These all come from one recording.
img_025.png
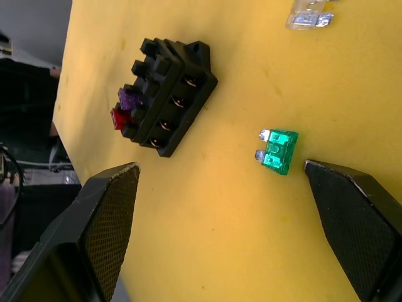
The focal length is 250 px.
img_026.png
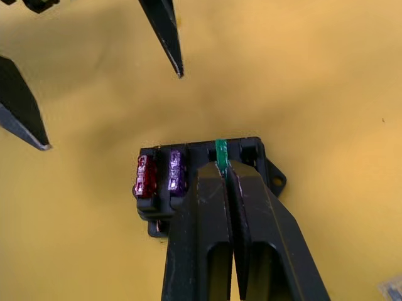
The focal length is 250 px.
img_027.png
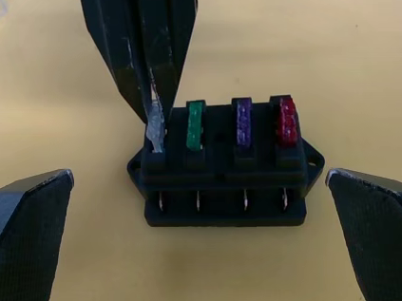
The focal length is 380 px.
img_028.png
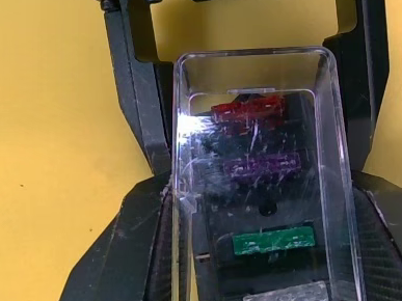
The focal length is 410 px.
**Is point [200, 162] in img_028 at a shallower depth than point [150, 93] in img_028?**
yep

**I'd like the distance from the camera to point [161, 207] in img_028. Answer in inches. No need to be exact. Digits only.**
3

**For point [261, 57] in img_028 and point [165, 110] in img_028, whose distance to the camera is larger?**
point [165, 110] in img_028

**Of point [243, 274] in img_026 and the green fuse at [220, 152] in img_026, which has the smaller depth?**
point [243, 274] in img_026

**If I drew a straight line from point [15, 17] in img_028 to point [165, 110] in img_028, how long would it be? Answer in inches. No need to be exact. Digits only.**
3

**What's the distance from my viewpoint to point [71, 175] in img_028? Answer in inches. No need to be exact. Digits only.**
5

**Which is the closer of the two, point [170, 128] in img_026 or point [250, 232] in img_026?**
point [250, 232] in img_026

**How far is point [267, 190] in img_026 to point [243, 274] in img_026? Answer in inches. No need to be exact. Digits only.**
1

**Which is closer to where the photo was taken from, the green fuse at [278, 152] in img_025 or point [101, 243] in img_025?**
point [101, 243] in img_025

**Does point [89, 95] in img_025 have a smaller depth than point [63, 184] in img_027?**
nope

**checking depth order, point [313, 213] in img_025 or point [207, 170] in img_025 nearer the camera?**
point [313, 213] in img_025

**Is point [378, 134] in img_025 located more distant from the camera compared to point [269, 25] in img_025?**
nope

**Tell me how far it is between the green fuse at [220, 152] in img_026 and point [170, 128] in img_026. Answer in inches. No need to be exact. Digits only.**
2

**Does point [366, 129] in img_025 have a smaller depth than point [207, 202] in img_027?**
yep

